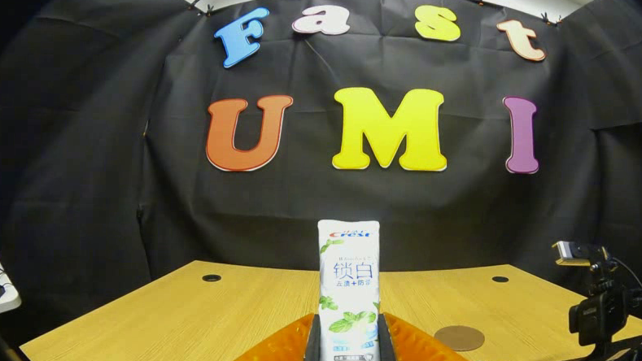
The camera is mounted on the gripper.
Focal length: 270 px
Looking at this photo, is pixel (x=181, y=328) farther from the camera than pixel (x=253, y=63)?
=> No
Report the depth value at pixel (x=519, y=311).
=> 35.5 cm
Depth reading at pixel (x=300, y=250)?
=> 73.7 cm
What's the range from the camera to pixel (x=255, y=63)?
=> 85.8 cm
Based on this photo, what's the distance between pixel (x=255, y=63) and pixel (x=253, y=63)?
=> 1.0 cm
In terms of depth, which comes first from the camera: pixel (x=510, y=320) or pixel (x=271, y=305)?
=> Pixel (x=510, y=320)
